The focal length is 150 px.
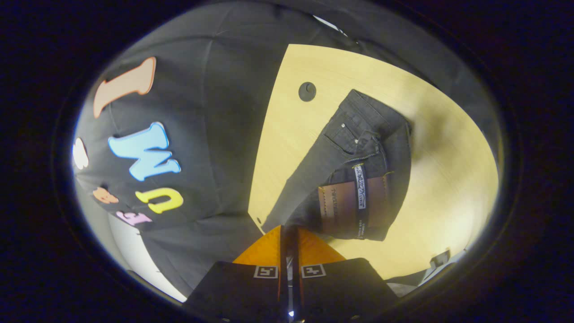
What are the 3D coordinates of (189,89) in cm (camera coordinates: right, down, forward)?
(-35.8, -37.1, 38.0)

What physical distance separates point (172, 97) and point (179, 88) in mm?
46

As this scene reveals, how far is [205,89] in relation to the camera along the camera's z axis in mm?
427

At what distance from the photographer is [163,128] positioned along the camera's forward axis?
432 millimetres

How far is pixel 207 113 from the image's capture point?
525mm

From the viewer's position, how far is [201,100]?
0.454 metres

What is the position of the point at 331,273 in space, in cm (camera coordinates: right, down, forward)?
(2.6, 6.0, 5.9)

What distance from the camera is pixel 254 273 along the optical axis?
6.4cm

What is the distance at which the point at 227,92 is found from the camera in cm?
49.4

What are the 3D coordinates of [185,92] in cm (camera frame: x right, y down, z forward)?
(-37.3, -35.9, 38.1)

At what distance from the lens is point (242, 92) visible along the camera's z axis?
0.534 m

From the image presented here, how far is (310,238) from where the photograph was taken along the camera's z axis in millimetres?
112

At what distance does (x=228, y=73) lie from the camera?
1.373 ft

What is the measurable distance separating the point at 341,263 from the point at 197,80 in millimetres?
657
